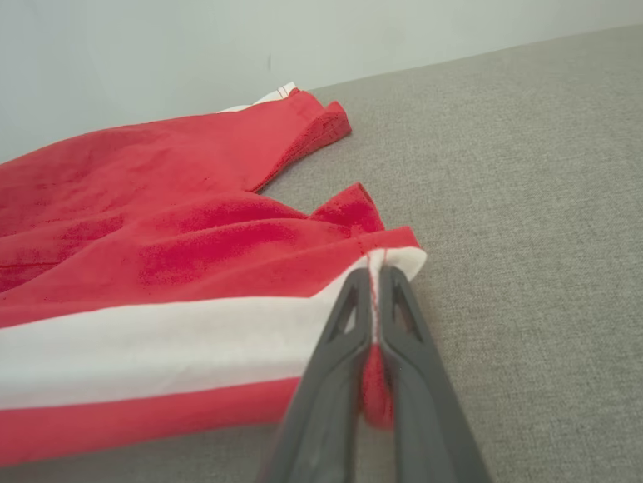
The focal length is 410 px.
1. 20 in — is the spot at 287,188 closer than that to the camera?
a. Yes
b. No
a
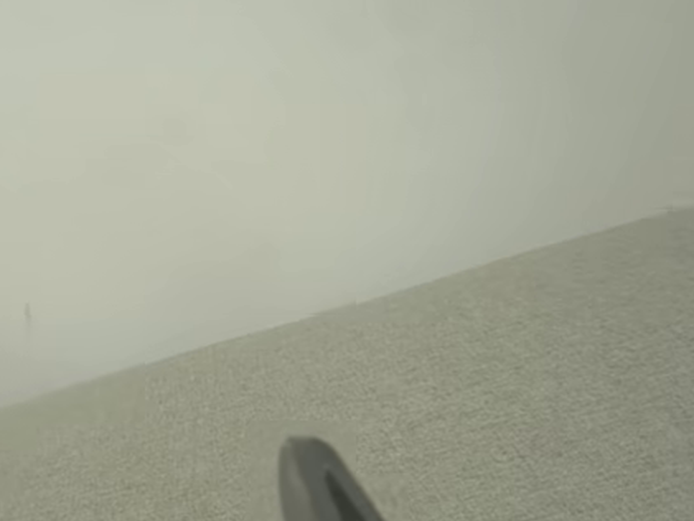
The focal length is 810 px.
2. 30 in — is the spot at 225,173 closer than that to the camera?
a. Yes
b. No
a
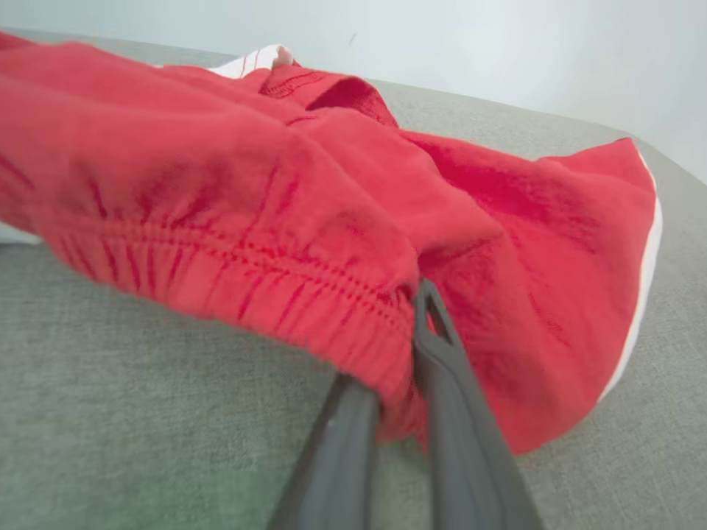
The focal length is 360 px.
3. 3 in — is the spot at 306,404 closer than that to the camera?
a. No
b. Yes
a
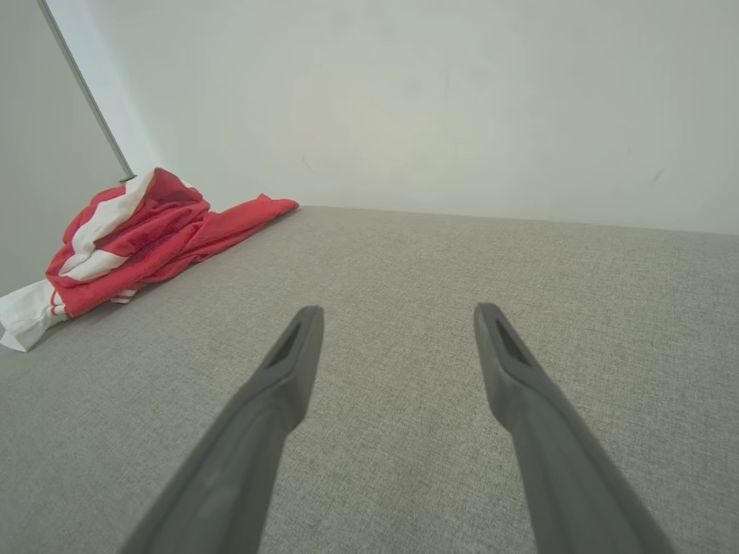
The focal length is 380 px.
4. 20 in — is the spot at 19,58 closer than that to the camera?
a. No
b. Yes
a
